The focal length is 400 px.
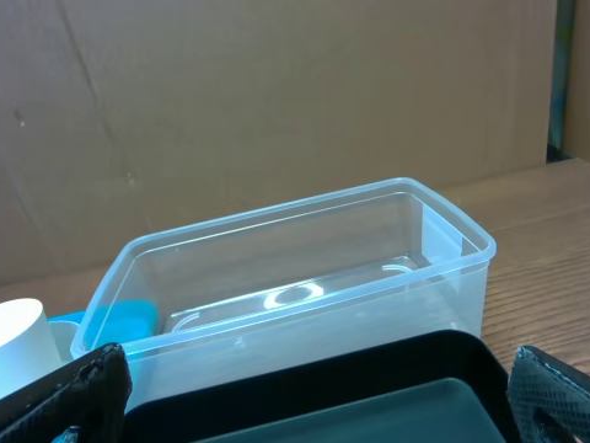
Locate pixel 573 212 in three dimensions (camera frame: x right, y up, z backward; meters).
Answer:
(0.364, 0.012, -0.496)

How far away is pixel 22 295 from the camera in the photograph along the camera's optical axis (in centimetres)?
59.2

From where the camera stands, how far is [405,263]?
0.464 meters

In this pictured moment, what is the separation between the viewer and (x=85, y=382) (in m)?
0.080

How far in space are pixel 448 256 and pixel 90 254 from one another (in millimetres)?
526

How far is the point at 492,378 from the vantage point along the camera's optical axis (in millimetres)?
264

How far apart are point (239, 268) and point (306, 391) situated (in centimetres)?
18.7

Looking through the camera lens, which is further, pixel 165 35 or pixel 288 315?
pixel 165 35

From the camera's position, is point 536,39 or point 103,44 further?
point 536,39

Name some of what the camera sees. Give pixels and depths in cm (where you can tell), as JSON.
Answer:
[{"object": "clear tub", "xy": [295, 283]}, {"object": "black tray", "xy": [420, 394], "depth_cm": 29.7}]

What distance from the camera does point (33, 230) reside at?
1.977 ft

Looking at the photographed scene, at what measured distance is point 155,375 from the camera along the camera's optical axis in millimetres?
288

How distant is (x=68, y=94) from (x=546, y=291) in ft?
1.989

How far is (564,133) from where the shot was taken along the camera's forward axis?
64.4 centimetres

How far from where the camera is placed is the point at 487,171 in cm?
64.4

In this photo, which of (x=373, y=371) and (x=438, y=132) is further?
(x=438, y=132)

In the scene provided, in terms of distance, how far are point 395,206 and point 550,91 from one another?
37.9 centimetres

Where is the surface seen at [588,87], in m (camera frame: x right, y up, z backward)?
(0.453, 0.206, -0.584)
